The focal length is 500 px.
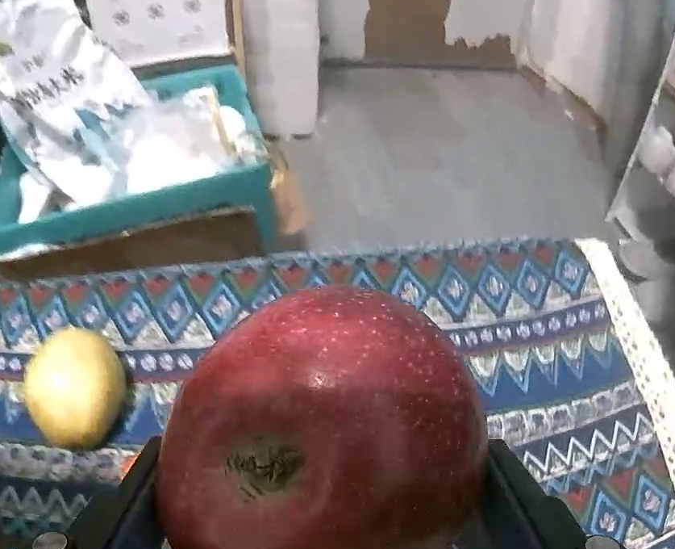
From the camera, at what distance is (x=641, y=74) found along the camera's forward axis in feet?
3.493

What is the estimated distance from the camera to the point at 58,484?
0.274 m

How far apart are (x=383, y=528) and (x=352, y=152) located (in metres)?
1.189

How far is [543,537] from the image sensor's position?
71mm

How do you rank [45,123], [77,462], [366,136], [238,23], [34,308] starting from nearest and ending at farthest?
[77,462], [34,308], [45,123], [238,23], [366,136]

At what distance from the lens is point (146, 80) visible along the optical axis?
0.658m

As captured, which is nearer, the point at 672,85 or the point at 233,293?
the point at 233,293

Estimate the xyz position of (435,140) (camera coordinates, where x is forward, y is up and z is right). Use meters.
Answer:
(1.280, 0.361, 0.261)

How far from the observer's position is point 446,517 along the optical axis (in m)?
0.083

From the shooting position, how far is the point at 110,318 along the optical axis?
14.05 inches

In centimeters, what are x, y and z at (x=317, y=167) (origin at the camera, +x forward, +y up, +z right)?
(116.1, 25.4, -4.7)

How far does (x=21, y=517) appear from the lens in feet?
0.824

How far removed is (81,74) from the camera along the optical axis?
1.857 feet

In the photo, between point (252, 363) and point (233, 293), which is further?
point (233, 293)

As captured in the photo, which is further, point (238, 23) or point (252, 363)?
point (238, 23)

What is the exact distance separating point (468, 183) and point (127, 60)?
31.57 inches

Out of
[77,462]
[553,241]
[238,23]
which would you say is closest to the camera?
[77,462]

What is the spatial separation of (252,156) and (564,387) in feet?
1.280

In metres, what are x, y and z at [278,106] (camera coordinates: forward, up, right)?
(1.171, 0.415, -0.142)

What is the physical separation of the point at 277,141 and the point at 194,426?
1212mm

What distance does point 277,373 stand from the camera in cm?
8.3

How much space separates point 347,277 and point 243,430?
1.008ft

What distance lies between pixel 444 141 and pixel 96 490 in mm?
1199
